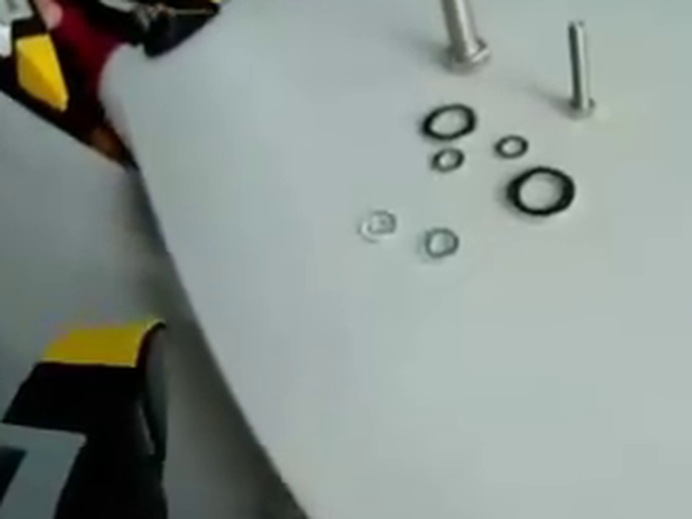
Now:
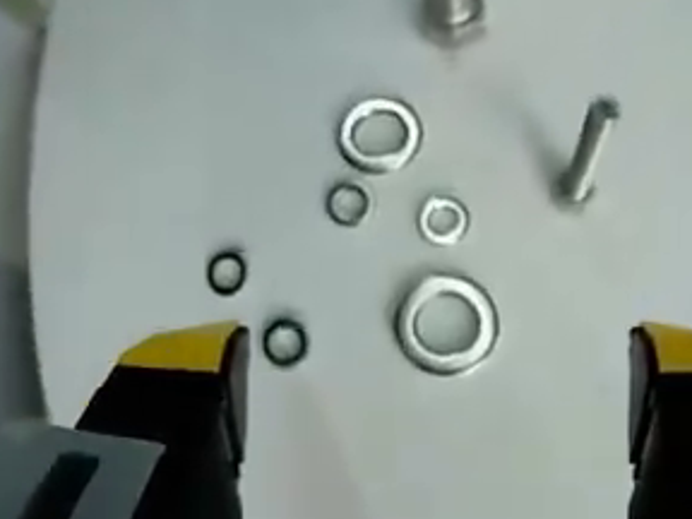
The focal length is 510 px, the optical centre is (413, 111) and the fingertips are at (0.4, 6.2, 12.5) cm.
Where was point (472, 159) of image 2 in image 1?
[515, 115]
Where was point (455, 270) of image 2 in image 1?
[532, 168]
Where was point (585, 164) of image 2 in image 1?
[580, 72]
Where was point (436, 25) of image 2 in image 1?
[458, 60]
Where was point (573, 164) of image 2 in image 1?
[574, 86]
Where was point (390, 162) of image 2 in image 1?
[464, 133]
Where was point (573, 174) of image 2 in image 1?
[576, 92]
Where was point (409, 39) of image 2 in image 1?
[442, 74]
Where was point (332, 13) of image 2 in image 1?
[382, 72]
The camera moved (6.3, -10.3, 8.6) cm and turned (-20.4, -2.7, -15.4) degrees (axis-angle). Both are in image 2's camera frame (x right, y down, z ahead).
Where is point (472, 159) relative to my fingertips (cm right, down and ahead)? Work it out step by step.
Match in image 1: (515, 115)
Lens distortion: small
Corrected for the turn = (515, 115) rotated by (20.4, 2.7, 15.4) degrees = (567, -40)
Parallax in y = -40 − 159 = -199 px
Pixels from centre = -40 − 111 = -151 px
Depth = (focal length × move down − pixels from centre × move ahead) ÷ parallax = (510 × (-10.3) − (-151) × 8.6) ÷ (-199) = (-5253 − (-1298.6)) ÷ (-199) = -3954.4 ÷ (-199) = 19.9 cm
Right of the camera = (x − centre x) × depth ÷ focal length = (472 − 413) × 19.9 ÷ 510 = 2.3 cm
Down from the camera = (y − centre y) × depth ÷ focal length = (159 − 111) × 19.9 ÷ 510 = 1.9 cm
From the fingertips = (right, down, depth) − fingertips = (2.3, 1.9, 19.9) − (0.4, 6.2, 12.5) = (1.9, -4.3, 7.4) cm
Between the fingers? no
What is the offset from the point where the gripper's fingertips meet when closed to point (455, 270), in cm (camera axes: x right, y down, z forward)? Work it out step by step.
Match in image 1: (532, 168)
Lens distortion: small
Corrected for the turn = (532, 168) rotated by (20.4, 2.7, 15.4) degrees = (564, 20)
Parallax in y = 20 − 270 = -250 px
Pixels from centre = 20 − 111 = -91 px
Depth = (focal length × move down − pixels from centre × move ahead) ÷ parallax = (510 × (-10.3) − (-91) × 8.6) ÷ (-250) = (-5253 − (-782.6)) ÷ (-250) = -4470.4 ÷ (-250) = 17.9 cm
Right of the camera ≈ 1.5 cm
Down from the camera ≈ 5.8 cm
From the fingertips = (right, down, depth) − fingertips = (1.5, 5.8, 17.9) − (0.4, 6.2, 12.5) = (1.1, -0.4, 5.4) cm
Between the fingers? no
